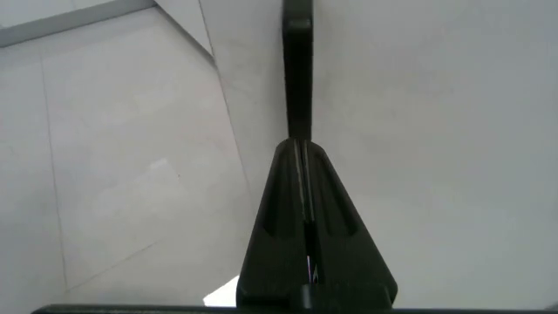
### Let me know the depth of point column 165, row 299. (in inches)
26.4

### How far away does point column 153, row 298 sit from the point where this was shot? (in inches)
26.6

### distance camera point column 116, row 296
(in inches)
26.9

